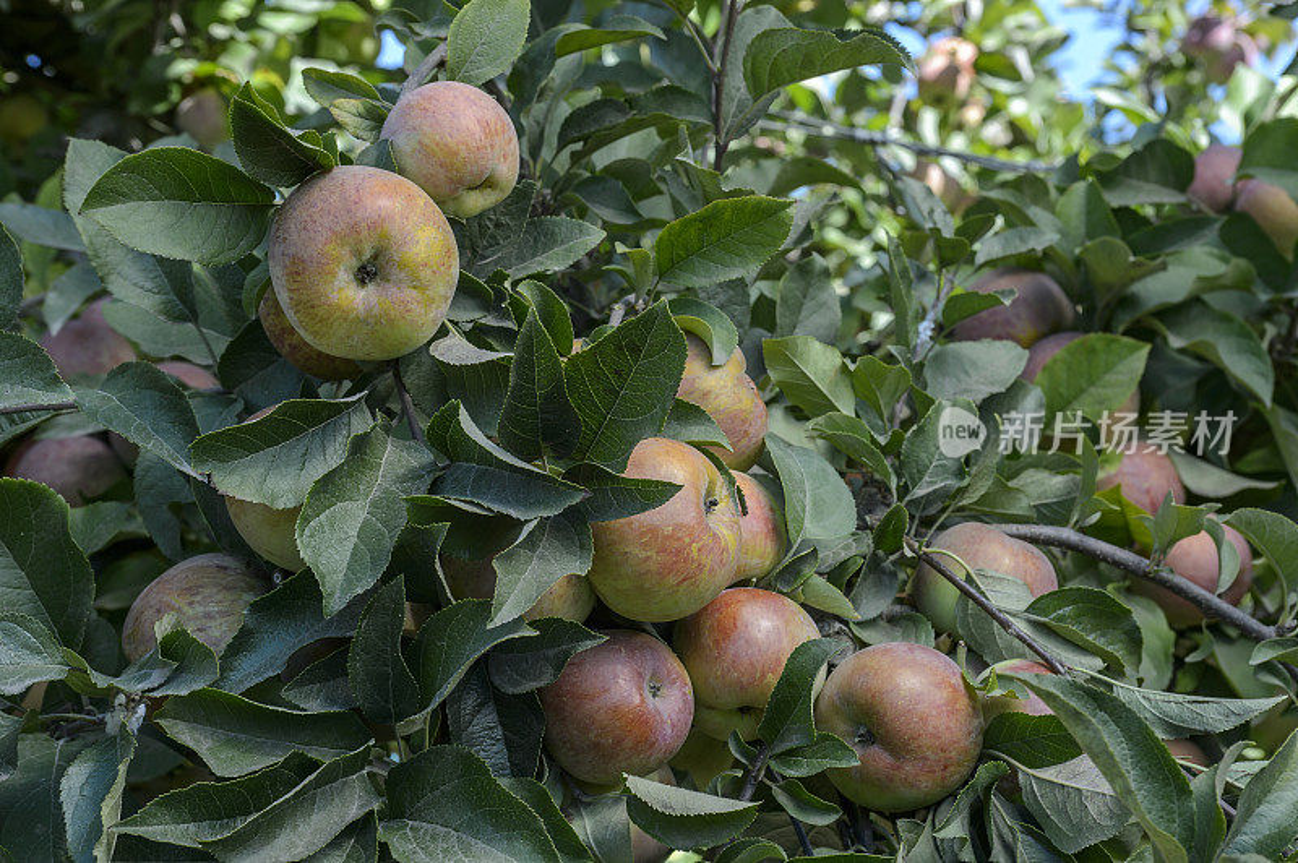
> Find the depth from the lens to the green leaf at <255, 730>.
55.2cm.
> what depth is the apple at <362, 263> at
56.4cm.
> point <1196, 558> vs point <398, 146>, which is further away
Point <1196, 558>.
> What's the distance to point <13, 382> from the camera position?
59.5cm.
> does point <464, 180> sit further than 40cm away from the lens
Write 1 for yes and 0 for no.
1
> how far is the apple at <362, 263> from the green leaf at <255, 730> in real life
16.7cm.
